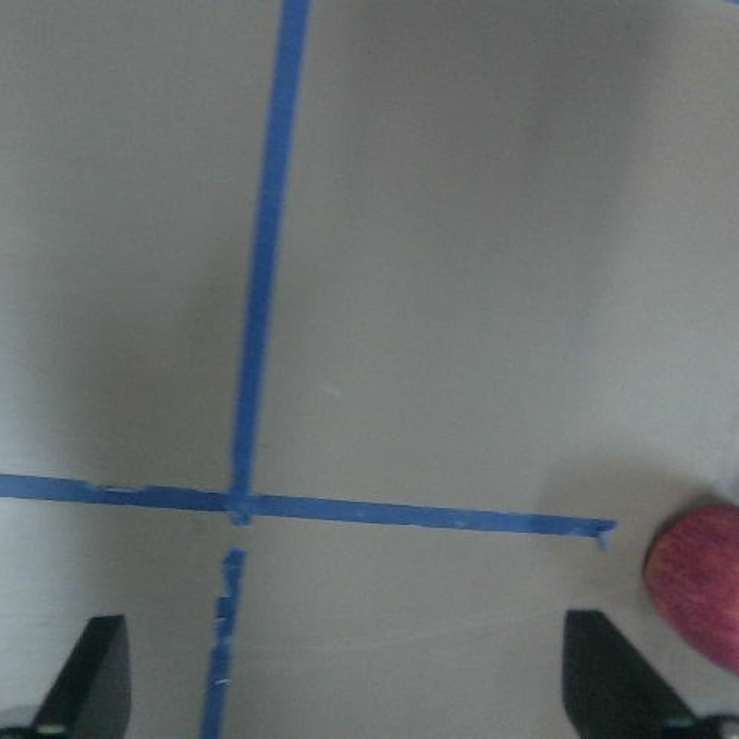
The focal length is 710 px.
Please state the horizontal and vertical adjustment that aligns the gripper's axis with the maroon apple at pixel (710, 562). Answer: right by 17.8 cm, down by 4.7 cm
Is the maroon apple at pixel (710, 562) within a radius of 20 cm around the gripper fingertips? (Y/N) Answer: N
